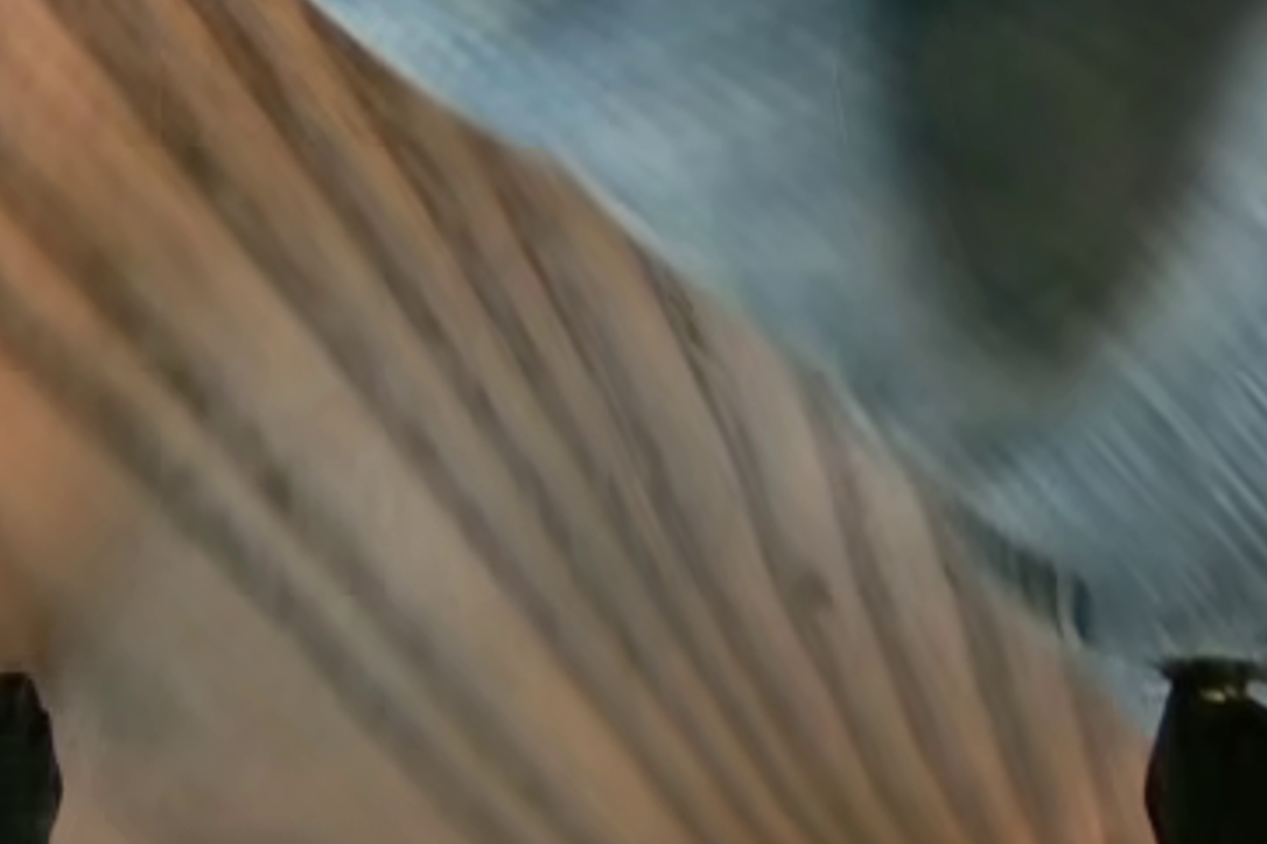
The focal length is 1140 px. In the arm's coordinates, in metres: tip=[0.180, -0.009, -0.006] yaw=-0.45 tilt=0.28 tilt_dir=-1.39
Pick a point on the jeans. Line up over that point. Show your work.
Jeans: at (1118, 43)
Spot straight below the gripper: (582, 627)
Error right in the picture ≈ 0.035 m
Error up in the picture ≈ 0.056 m
Picture right, in the arm's axes = (cos(yaw), sin(yaw)) = (cos(-0.45), sin(-0.45)) = (0.900, -0.435)
Picture up, in the arm's axes = (-sin(yaw), cos(yaw)) = (0.435, 0.900)
Move = error right * picture right + error up * picture up = 0.035 * (0.900, -0.435) + 0.056 * (0.435, 0.900) = (0.056, 0.035) m
Goal = tip + move = (0.180, -0.009) + (0.056, 0.035) = (0.236, 0.026) m
Distance to move = sqrt(0.056^2 + 0.035^2) = 0.066 m
Already lined up (within 0.02 m)? 0.066 >= 0.02, so no
